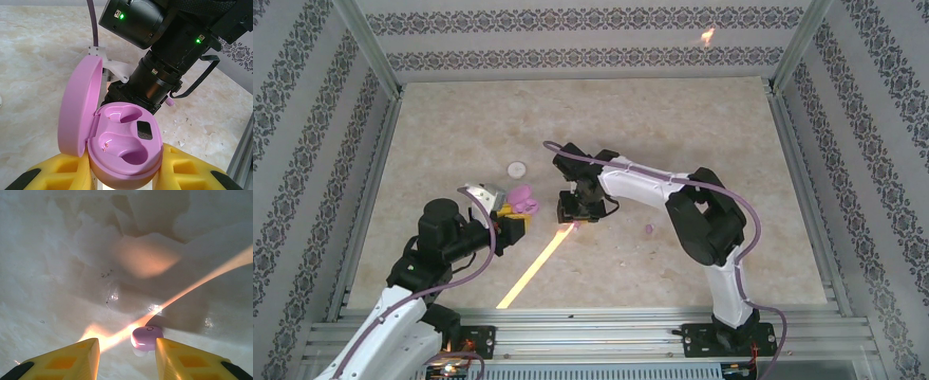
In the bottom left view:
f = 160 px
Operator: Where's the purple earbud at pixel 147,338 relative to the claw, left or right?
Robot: My answer: right.
